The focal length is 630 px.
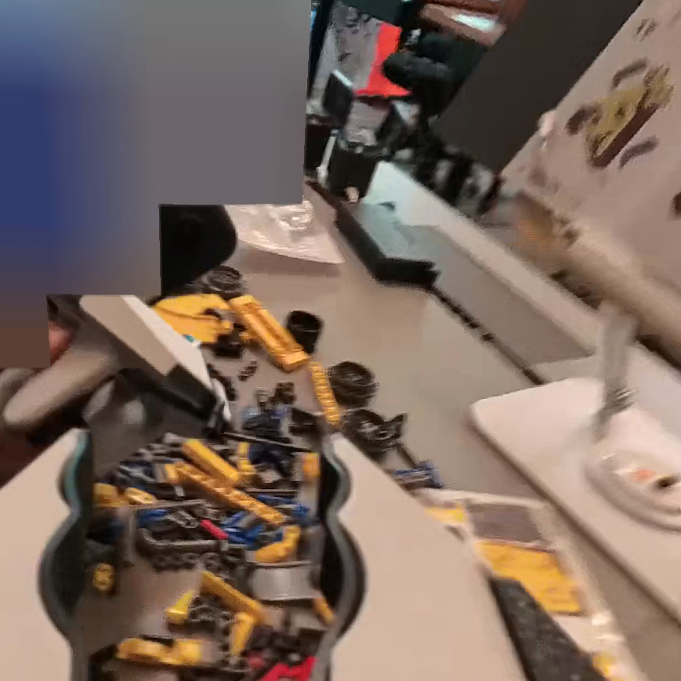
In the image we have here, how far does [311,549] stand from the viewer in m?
0.328

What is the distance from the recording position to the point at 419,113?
3.176 m

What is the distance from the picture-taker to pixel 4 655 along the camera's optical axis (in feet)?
0.212

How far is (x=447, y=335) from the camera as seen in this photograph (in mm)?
608

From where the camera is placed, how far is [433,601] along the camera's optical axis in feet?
0.281

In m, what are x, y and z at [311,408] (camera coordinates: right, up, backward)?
(-0.024, -0.052, -0.455)

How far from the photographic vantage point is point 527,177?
47.9 cm

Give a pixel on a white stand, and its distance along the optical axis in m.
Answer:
(668,527), 0.459 m

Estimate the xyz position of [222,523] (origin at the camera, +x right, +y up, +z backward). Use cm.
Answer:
(-6.5, -10.2, -32.9)

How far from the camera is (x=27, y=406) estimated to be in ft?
0.624

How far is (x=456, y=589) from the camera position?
89 millimetres
